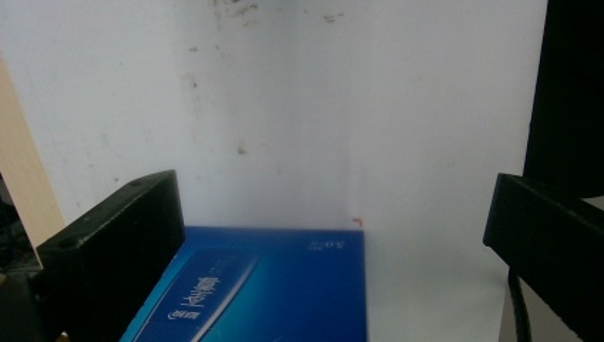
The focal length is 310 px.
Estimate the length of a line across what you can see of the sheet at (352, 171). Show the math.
Physical span: about 49.6 cm
Opposite edges: (47, 171), (520, 171)
Span in pixels = 520 - 47 = 473 px
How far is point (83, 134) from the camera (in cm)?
33.3
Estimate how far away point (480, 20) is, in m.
0.239
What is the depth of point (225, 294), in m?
0.237
